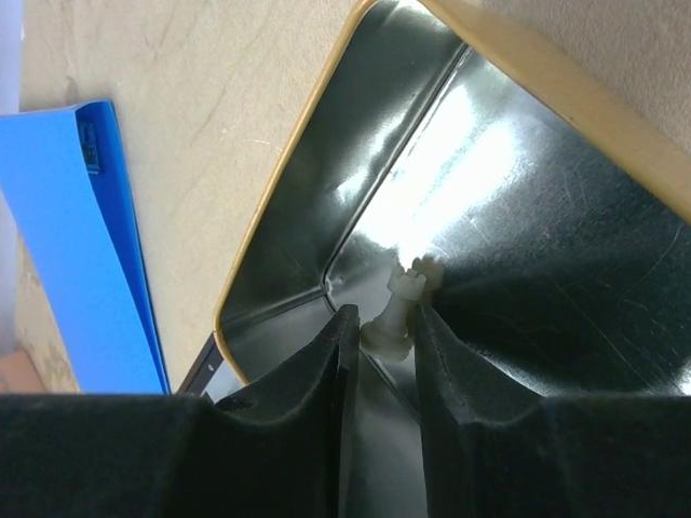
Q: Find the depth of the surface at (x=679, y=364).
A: approximately 103 mm
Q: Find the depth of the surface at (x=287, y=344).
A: approximately 156 mm
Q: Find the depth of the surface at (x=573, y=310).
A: approximately 118 mm
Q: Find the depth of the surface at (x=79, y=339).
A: approximately 376 mm
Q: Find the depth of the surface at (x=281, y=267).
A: approximately 148 mm
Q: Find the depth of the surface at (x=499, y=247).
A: approximately 128 mm
